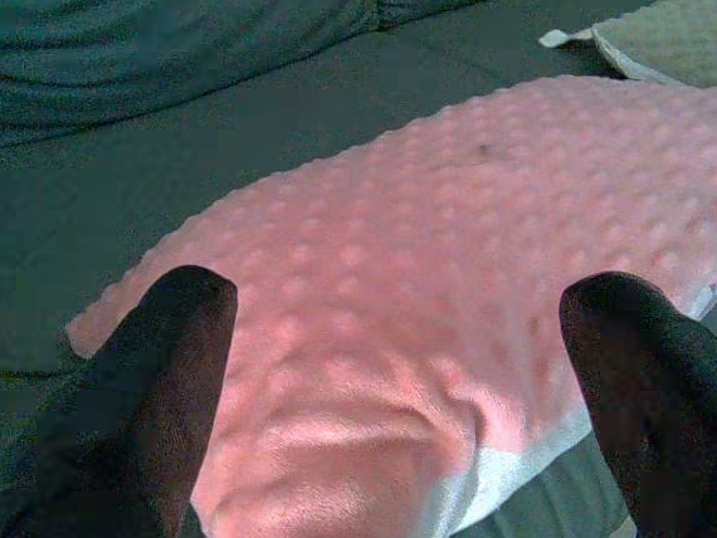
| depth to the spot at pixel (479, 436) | 15.8 centimetres |
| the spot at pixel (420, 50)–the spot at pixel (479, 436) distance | 50.0 centimetres |
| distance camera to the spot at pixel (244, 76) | 50.9 centimetres |
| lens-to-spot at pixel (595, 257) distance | 21.0 centimetres |
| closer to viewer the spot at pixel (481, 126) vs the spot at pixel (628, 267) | the spot at pixel (628, 267) |
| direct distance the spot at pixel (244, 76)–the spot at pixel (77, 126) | 16.1 centimetres |
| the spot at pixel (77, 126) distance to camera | 44.4 centimetres |
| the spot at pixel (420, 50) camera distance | 56.3 centimetres |
